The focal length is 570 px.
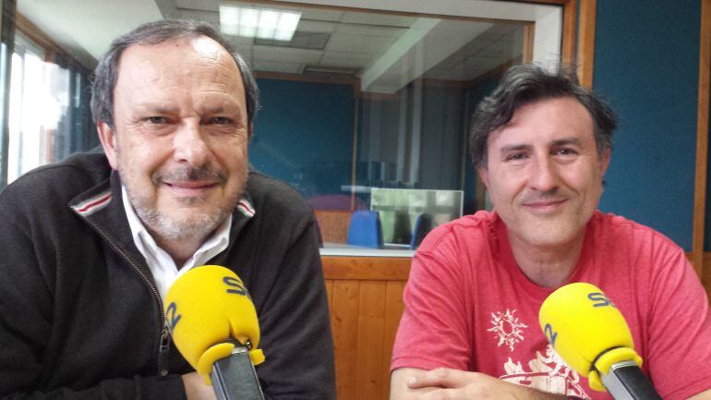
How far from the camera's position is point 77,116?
3010mm

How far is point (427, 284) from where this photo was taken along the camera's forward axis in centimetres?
136

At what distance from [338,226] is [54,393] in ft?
7.60

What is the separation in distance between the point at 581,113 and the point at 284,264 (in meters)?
0.80

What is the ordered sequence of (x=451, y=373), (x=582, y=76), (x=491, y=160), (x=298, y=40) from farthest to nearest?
1. (x=298, y=40)
2. (x=582, y=76)
3. (x=491, y=160)
4. (x=451, y=373)

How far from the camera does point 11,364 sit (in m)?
1.07

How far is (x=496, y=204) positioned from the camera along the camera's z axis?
141 cm

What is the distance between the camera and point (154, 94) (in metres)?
1.15

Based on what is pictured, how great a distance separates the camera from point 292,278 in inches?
52.2

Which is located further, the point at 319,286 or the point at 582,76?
the point at 582,76

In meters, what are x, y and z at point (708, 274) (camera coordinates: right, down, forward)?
(1.82, 0.39, 2.95)

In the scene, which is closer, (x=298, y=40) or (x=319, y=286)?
(x=319, y=286)

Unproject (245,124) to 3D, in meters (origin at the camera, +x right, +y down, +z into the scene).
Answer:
(-0.25, -0.17, 1.28)

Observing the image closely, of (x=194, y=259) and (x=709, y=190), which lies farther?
(x=709, y=190)

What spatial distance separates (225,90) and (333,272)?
5.37 ft

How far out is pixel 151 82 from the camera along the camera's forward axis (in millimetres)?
1158

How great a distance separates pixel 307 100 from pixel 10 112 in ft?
5.62

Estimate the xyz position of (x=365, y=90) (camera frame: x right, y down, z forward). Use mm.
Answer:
(68, -773, 4027)

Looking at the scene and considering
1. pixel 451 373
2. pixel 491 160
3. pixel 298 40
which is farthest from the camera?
pixel 298 40

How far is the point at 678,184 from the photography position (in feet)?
9.33

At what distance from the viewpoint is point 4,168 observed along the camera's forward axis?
2.76m

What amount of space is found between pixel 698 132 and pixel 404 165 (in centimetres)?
176

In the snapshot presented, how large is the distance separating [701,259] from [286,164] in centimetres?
233
